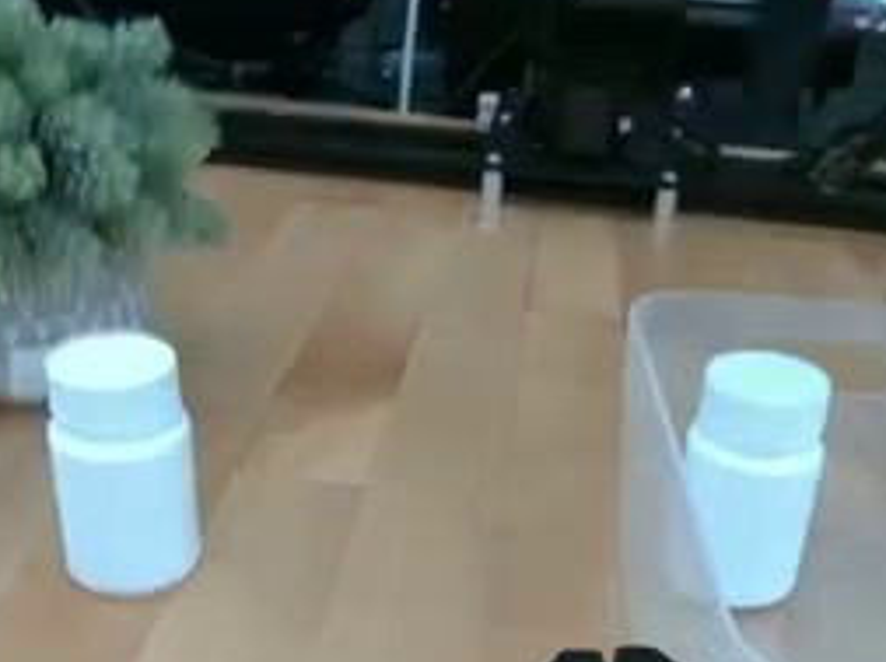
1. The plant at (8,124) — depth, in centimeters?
I'd say 37.7 centimeters.
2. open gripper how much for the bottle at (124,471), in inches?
Around 1.5 inches across.
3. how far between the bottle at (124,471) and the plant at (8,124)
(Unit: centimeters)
Estimated: 13.8 centimeters.
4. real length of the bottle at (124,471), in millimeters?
That's around 80 millimeters.
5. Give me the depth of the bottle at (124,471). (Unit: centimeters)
The bottle at (124,471) sits about 32.9 centimeters away.
